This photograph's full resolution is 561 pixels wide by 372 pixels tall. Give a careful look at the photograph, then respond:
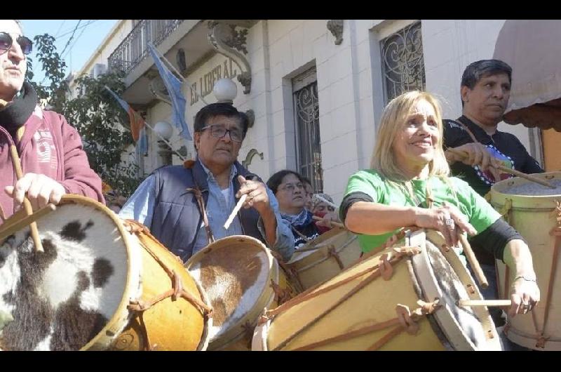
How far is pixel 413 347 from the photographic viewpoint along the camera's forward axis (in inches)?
72.9

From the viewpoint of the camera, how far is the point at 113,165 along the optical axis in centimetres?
1283

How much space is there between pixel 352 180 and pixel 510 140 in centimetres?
136

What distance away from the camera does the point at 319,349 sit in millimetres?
2059

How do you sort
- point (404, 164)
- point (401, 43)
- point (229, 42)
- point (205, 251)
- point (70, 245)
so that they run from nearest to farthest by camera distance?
point (70, 245) → point (404, 164) → point (205, 251) → point (401, 43) → point (229, 42)

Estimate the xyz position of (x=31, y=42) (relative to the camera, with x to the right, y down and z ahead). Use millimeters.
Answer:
(-850, -489, 2266)

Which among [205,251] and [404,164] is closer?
[404,164]

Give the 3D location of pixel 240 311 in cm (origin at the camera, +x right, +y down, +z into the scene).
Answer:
(-16, 50, 268)

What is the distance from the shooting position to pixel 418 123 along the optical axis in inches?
93.7

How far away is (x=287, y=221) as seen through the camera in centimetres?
439

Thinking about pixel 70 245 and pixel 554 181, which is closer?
pixel 70 245

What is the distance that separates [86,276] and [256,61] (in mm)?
7997

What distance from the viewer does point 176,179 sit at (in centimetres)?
321

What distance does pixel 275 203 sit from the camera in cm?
329

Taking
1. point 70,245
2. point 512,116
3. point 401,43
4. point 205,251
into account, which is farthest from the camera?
point 401,43

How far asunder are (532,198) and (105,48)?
17689 mm

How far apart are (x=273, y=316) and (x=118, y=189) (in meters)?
10.2

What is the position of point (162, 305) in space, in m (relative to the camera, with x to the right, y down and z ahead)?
(-0.36, 0.37, 2.05)

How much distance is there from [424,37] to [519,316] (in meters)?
4.42

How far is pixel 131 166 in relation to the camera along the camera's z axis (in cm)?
1414

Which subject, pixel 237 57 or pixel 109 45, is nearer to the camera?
pixel 237 57

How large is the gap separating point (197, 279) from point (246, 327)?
1.00ft

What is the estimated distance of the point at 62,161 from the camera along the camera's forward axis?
2262 mm
